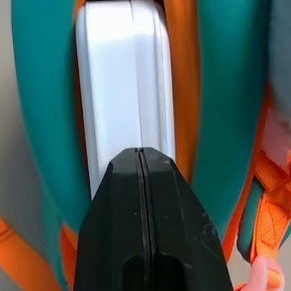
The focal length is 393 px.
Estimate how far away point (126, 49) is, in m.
0.113
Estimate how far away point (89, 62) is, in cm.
11.3
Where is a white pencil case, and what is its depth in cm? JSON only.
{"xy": [127, 82], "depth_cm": 11.3}
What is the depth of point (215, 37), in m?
0.114
